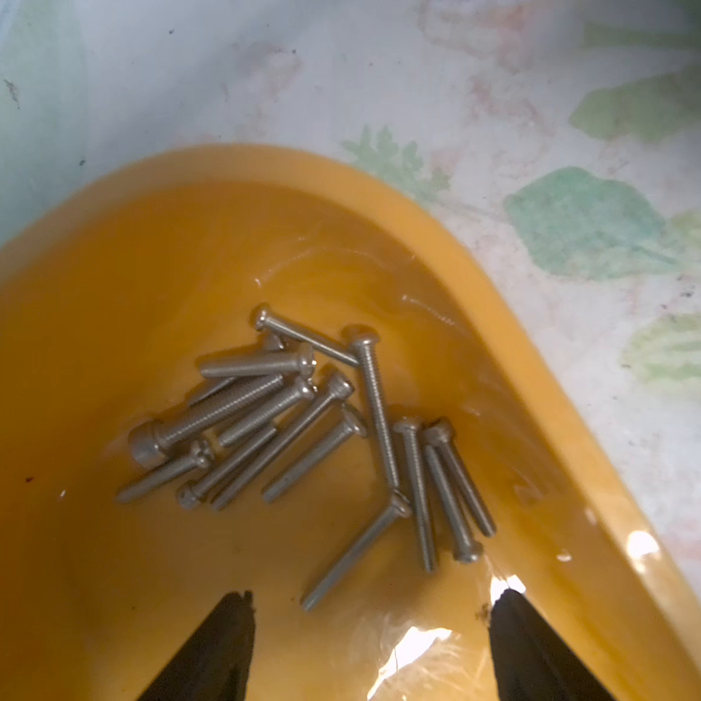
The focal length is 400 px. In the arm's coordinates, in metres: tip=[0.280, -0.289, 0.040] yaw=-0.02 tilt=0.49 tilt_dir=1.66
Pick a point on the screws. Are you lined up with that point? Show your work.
Screws: pixel (317, 455)
Spot straight below the gripper: (376, 551)
Error right in the image ~ -0.018 m
Error up in the image ~ 0.028 m
Image right, in the arm's axes = (cos(yaw), sin(yaw)) = (cos(-0.02), sin(-0.02)) = (1.000, -0.020)
Image up, in the arm's axes = (-sin(yaw), cos(yaw)) = (0.020, 1.000)
Move = error right * image right + error up * image up = -0.018 * (1.000, -0.020) + 0.028 * (0.020, 1.000) = (-0.017, 0.028) m
Target = tip + move = (0.280, -0.289) + (-0.017, 0.028) = (0.263, -0.261) m
Length of the move = sqrt((-0.017)**2 + 0.028**2) = 0.033 m
Lined up (within 0.02 m)? 0.033 >= 0.02, so no
